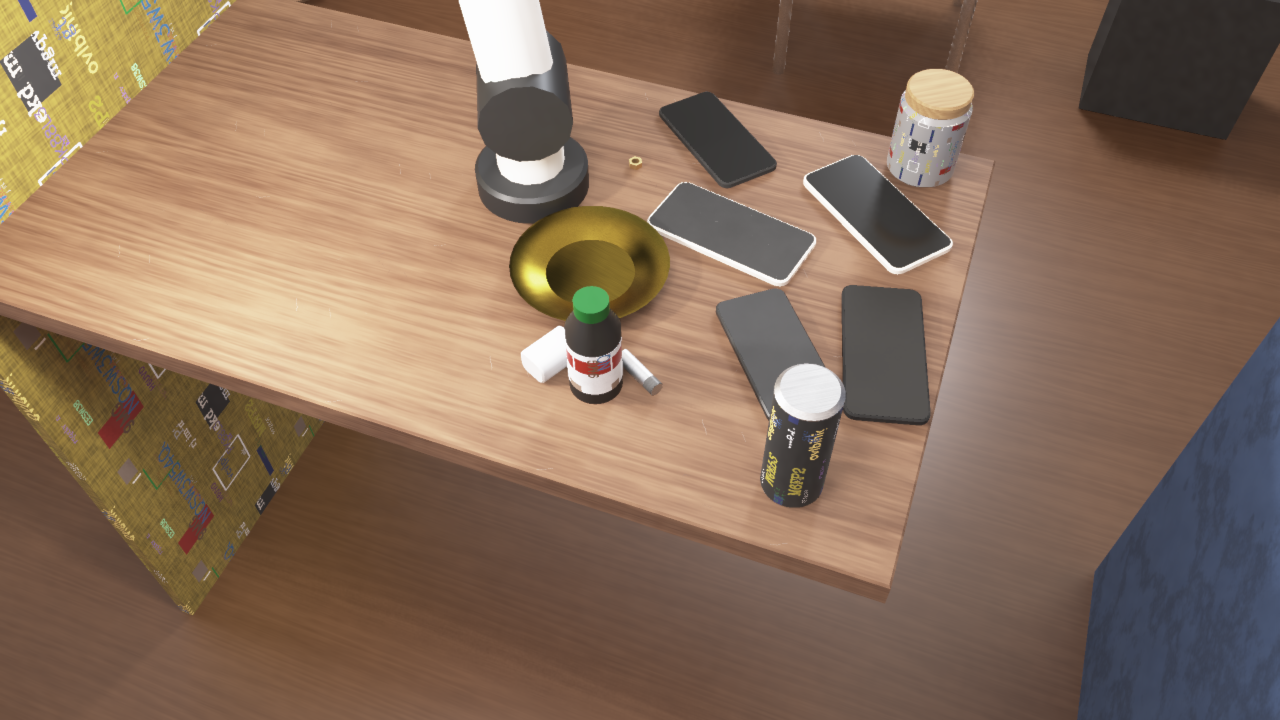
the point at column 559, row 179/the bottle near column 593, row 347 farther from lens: The point at column 559, row 179.
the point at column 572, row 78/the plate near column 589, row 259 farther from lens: The point at column 572, row 78.
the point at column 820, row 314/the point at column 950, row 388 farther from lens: The point at column 950, row 388.
